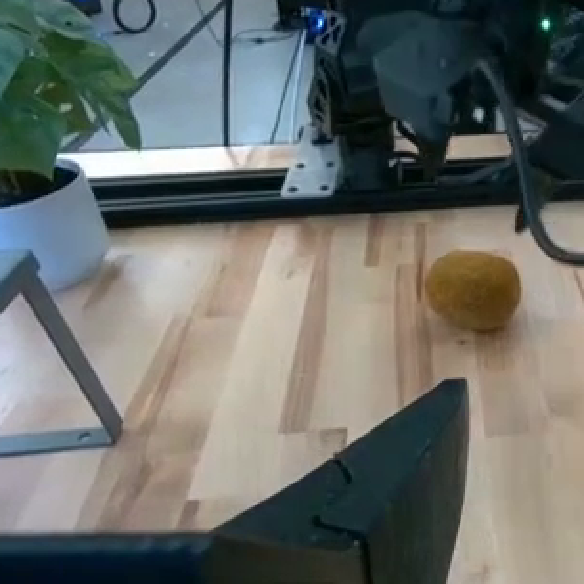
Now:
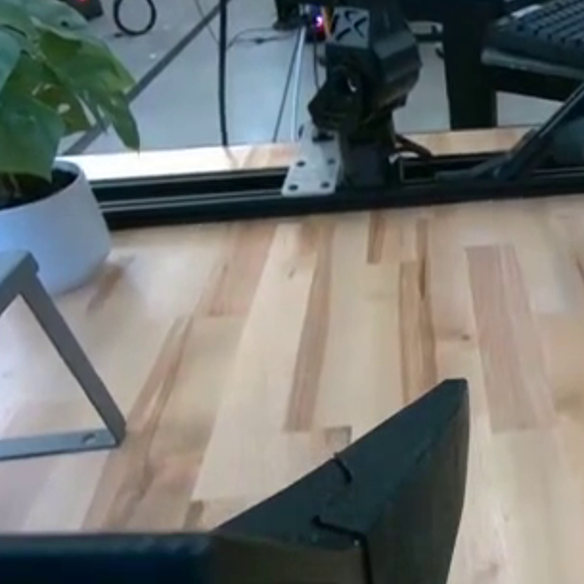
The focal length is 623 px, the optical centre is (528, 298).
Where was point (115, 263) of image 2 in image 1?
[113, 262]
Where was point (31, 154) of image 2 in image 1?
[33, 152]
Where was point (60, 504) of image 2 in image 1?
[54, 502]
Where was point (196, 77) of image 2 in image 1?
[195, 76]
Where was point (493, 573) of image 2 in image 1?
[485, 576]
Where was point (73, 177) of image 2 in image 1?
[73, 175]
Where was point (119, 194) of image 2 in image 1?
[119, 193]
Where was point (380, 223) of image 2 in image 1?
[378, 226]
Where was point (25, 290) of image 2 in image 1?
[27, 288]
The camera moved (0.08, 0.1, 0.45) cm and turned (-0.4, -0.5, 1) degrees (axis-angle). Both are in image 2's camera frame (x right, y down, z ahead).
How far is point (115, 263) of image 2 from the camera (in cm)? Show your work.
Same point in image 1: (113, 262)
Lens distortion: small
Corrected for the turn = (113, 262) rotated by (0.4, 0.5, -1) degrees = (120, 265)
Parallax in x = 120 − 115 = 5 px, too small to triangulate
Depth by eye ≈ 53.8 cm
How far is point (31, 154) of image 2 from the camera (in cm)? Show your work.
Same point in image 1: (33, 152)
Lens distortion: too large to triangulate
Depth by eye ≈ 39.2 cm
